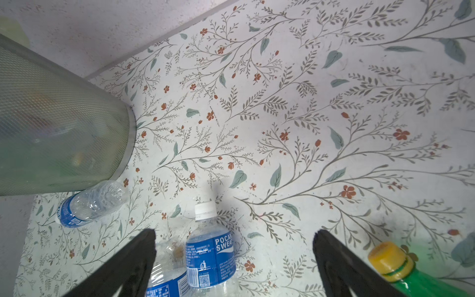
Using the camera on the wrist, should the hand be nudged up or down to point right at the green bottle at (391, 259)?
a) down
b) up
Answer:
a
Does aligning the hand with the green bottle at (391, 259) involve moving right?
a) No
b) Yes
Answer:
b
